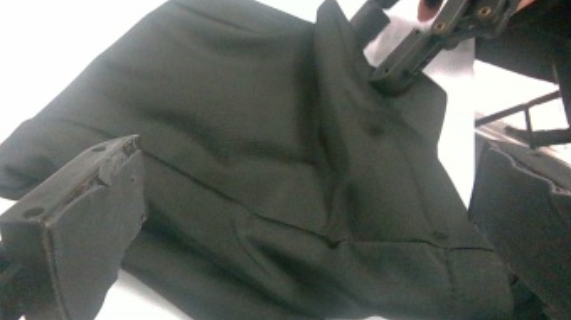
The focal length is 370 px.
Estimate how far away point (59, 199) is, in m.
0.065
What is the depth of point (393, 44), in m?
0.282
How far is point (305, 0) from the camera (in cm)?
29.7
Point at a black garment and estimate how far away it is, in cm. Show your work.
Position in the image: (307, 226)
Edge pixels: (101, 56), (507, 315)
Size in pixels = sqrt((507 - 101)**2 + (315 - 56)**2) = 482 px
True size ~ 23.2 cm
Distance = focal length * true size / size in pixels = 370 * 23.2 / 482 = 17.8 cm
